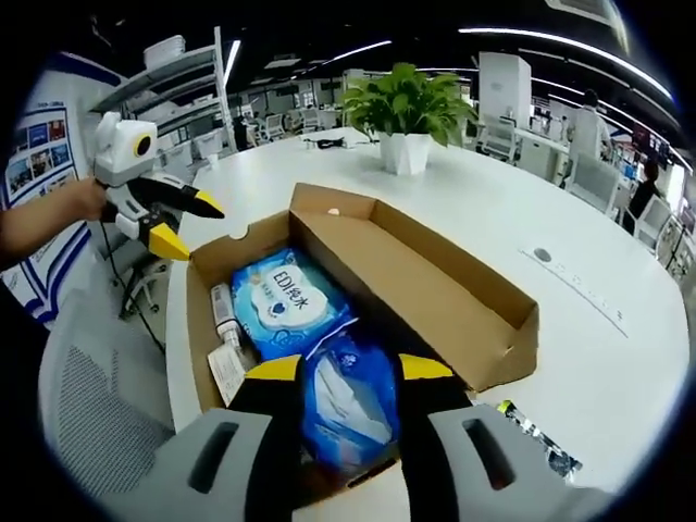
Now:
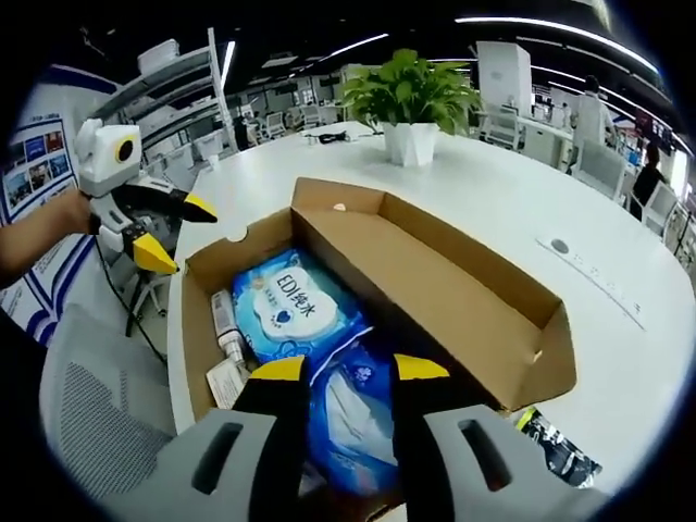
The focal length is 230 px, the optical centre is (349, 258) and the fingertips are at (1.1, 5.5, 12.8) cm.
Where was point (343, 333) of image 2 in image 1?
[331, 324]
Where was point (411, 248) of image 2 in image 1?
[399, 252]
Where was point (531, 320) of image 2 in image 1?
[507, 321]
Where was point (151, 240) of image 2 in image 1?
[167, 230]
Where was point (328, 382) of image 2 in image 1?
[317, 366]
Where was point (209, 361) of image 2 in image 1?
[209, 345]
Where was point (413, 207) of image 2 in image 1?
[403, 214]
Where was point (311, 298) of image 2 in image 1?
[304, 293]
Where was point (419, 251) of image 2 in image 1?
[406, 256]
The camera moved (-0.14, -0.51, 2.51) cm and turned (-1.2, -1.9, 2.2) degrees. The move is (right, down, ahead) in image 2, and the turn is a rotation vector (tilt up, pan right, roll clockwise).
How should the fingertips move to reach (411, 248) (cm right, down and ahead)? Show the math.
Match in image 1: (399, 252)
Lens distortion: small
With the camera's turn undone = (399, 252) rotated by (1.2, 1.9, -2.2) degrees = (407, 245)
Disparity in x = 407 - 411 = -4 px, too small to triangulate
Estimated depth ≈ 26.6 cm
Right of the camera ≈ 7.4 cm
Down from the camera ≈ -1.1 cm
Offset = (right, down, depth) - fingertips = (7.4, -1.1, 26.6) - (1.1, 5.5, 12.8) = (6.3, -6.6, 13.8) cm
Between the fingers? no
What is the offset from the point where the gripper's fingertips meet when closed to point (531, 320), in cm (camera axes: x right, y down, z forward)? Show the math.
Match in image 1: (507, 321)
Lens distortion: too large to triangulate
Estimated depth ≈ 18.1 cm
Right of the camera ≈ 19.4 cm
Down from the camera ≈ 6.6 cm
Offset = (right, down, depth) - fingertips = (19.4, 6.6, 18.1) - (1.1, 5.5, 12.8) = (18.3, 1.1, 5.3) cm
Between the fingers? no
